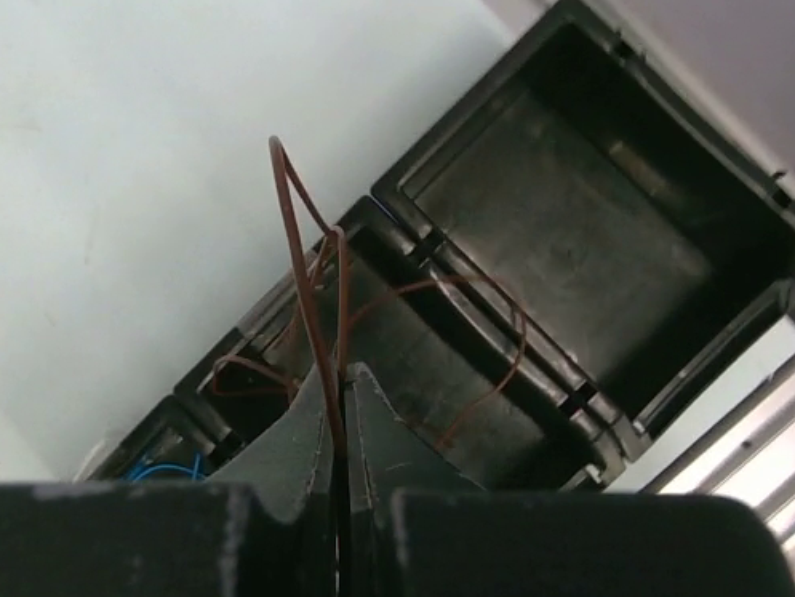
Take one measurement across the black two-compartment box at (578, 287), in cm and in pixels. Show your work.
True size ≈ 17.5 cm
Opposite edges: (425, 134), (690, 399)
Size in the image = √((690 - 425)² + (399 - 134)²) = 375 px
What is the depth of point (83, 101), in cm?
35.2
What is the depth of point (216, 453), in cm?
26.6
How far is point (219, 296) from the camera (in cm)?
34.7
